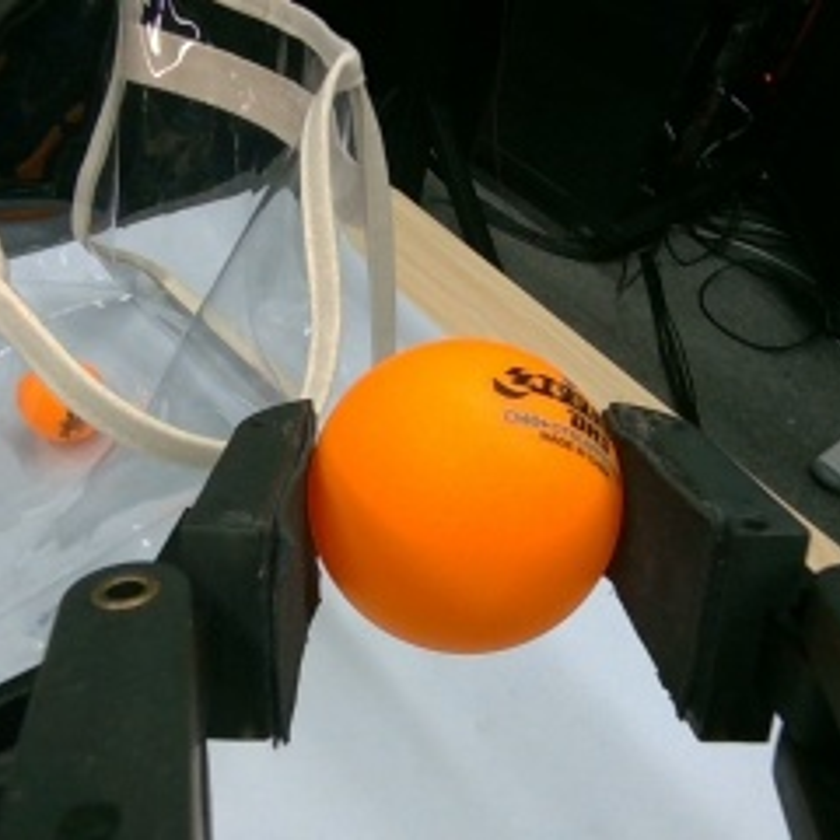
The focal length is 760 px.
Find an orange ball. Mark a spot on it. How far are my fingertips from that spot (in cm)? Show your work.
Where the fingertips would meet: at (458, 463), depth ≈ 11.2 cm
Orange ball: at (463, 481), depth ≈ 8.1 cm
Ahead = object depth − fingertip depth = 8.1 − 11.2 = -3.1 cm
Right of the fingertips ≈ -0.2 cm
Down from the fingertips ≈ 0.0 cm
Distance = √(ahead² + right² + down²) = √((-3.1)² + (-0.2)² + 0.0²) = 3.1 cm
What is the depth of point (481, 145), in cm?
167.1
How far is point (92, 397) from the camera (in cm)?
16.7
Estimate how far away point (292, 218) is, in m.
0.247
